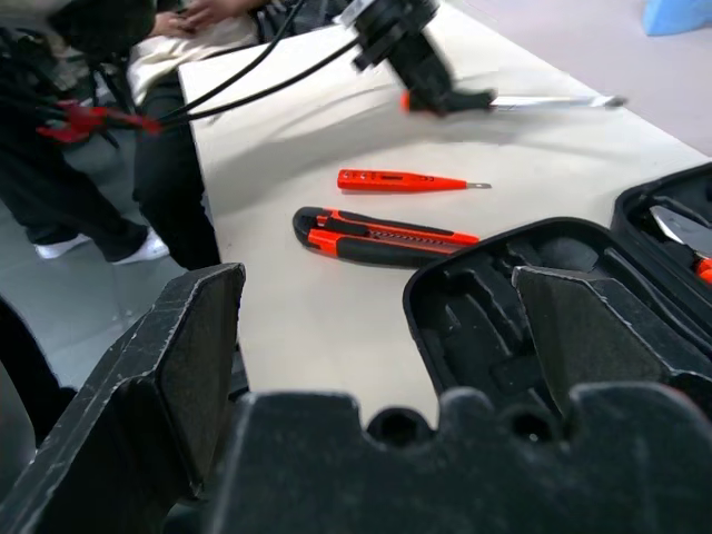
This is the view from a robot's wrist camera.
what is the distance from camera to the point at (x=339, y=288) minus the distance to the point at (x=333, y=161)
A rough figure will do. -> -4 inches.
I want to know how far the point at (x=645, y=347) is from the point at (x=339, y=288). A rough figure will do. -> 9 inches.
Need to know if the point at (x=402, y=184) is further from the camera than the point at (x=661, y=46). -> No.
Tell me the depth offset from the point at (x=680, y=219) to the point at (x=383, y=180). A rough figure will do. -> 3 inches.
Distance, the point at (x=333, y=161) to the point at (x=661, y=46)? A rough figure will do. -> 14 inches.
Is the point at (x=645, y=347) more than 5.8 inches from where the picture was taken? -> No.
